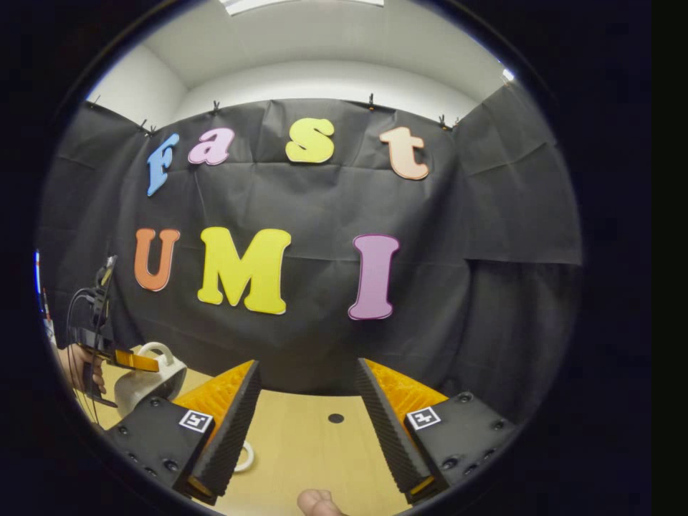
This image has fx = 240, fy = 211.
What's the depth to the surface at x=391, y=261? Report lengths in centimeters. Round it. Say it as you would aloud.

eighty centimetres

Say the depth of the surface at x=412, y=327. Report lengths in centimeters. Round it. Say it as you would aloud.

eighty centimetres

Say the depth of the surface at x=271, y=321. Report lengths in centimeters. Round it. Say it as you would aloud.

seventy-four centimetres

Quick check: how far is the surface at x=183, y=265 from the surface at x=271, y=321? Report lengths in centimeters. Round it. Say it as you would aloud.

forty-four centimetres

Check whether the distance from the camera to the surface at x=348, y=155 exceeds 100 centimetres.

no

